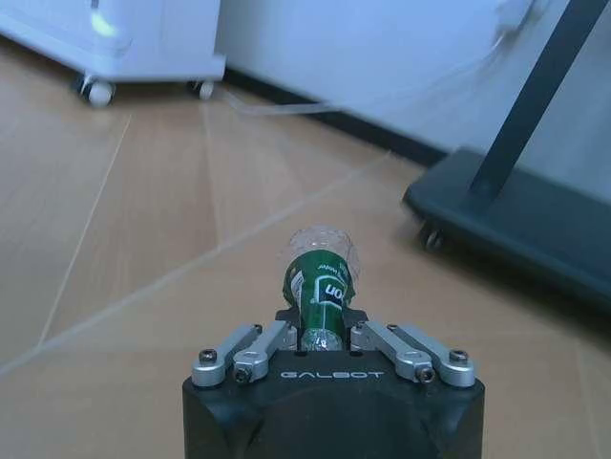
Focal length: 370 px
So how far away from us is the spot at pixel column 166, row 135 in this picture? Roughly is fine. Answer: 68 cm
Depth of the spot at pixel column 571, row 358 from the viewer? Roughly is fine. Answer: 42 cm
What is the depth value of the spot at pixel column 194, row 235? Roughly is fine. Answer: 44 cm
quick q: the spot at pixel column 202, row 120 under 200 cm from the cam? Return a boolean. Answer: true
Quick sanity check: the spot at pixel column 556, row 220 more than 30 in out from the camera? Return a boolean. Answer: false
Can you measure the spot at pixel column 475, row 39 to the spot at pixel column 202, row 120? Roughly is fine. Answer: 60 cm
